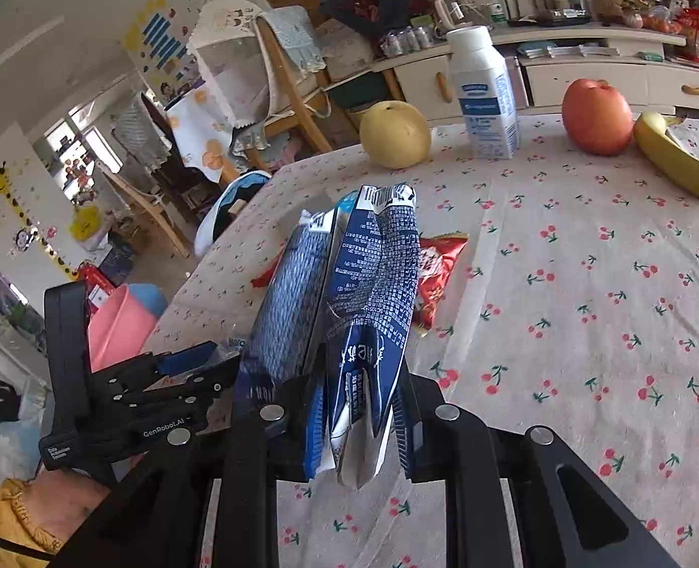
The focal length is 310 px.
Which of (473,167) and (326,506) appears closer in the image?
(326,506)

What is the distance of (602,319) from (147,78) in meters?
3.211

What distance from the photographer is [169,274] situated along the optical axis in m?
1.903

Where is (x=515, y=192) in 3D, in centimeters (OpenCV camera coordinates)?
(14.0, -7.7, 22.8)

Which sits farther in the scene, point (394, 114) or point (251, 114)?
point (251, 114)

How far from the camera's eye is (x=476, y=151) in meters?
0.281

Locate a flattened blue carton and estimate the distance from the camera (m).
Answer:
[363,305], 0.108 m

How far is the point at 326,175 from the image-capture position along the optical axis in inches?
16.53

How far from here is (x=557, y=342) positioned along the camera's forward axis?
0.140 meters

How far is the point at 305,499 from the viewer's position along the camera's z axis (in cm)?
14.6

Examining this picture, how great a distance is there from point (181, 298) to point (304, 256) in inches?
12.54

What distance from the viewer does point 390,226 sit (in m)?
0.133

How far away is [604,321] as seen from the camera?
129 mm

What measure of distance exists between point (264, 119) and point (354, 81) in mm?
467

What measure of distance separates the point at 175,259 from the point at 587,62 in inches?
104.56

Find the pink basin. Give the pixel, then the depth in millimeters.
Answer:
[116, 320], 342 millimeters

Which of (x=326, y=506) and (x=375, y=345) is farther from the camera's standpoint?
(x=326, y=506)

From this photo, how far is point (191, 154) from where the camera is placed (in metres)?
1.167

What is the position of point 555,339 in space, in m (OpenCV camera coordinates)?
(0.112, 0.031, 0.141)
